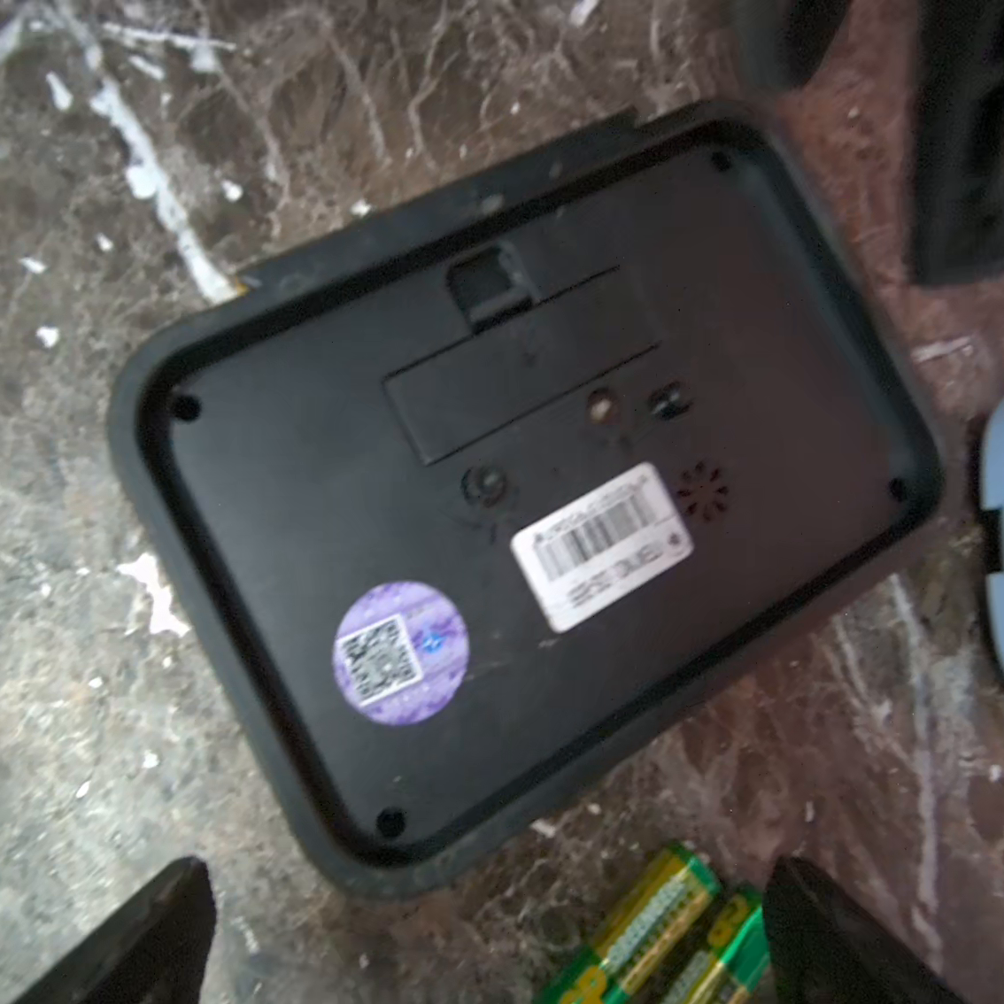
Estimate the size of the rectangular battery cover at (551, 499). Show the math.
Actual size ≈ 14.1 cm
Opposite edges: (238, 652), (878, 340)
Apparent size = √((878 − 238)² + (652 − 340)²) = 712 px
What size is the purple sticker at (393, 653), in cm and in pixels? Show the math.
Actual size ≈ 2.4 cm
Opposite edges: (334, 653), (468, 653)
Apparent size = 468 − 334 = 134 px
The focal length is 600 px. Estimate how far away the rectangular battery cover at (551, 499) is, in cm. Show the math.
Depth = focal length × actual size ÷ apparent size = 600 × 14.1 ÷ 712 = 11.9 cm
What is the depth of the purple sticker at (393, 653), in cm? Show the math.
Depth = focal length × actual size ÷ apparent size = 600 × 2.4 ÷ 134 = 10.7 cm
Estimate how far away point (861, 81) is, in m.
0.185
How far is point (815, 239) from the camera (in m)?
0.127
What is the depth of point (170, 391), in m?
0.105
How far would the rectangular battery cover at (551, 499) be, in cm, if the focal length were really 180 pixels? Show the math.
Depth = focal length × actual size ÷ apparent size = 180 × 14.1 ÷ 712 = 3.6 cm
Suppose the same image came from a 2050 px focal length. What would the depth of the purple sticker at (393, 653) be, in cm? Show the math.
Depth = focal length × actual size ÷ apparent size = 2050 × 2.4 ÷ 134 = 36.7 cm
